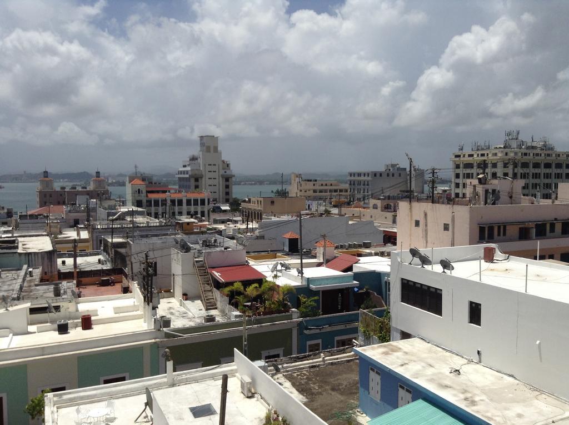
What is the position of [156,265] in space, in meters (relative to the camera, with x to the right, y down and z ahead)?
(-7.78, 3.25, 30.45)

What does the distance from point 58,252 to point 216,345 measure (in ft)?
90.3

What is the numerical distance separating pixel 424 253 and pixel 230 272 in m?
10.2

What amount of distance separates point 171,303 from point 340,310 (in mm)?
8768

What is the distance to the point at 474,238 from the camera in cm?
2844

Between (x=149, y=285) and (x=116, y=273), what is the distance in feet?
23.7

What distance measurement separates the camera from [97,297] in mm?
23438

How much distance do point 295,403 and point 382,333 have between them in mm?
8474

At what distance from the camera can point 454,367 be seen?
14.1 metres

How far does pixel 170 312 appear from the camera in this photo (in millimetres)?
24000

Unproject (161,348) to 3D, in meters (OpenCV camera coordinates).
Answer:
(-4.78, 5.26, 19.38)

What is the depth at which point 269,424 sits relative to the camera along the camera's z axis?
11.9 meters

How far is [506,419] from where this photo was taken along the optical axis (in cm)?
1086

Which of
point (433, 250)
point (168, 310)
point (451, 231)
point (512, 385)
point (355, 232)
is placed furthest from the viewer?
point (355, 232)

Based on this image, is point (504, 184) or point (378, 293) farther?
point (504, 184)

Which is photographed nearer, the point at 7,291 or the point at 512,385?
the point at 512,385

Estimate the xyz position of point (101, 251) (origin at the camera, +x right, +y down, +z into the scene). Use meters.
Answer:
(-15.51, 3.30, 42.41)

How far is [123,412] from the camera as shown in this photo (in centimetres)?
1369

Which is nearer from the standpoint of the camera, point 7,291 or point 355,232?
point 7,291

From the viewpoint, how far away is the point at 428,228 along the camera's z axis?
31.7 meters

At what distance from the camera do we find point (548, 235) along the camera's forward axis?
3048cm

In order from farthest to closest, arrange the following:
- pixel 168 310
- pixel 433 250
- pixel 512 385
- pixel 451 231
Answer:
1. pixel 451 231
2. pixel 168 310
3. pixel 433 250
4. pixel 512 385

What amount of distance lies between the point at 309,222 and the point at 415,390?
38.5m
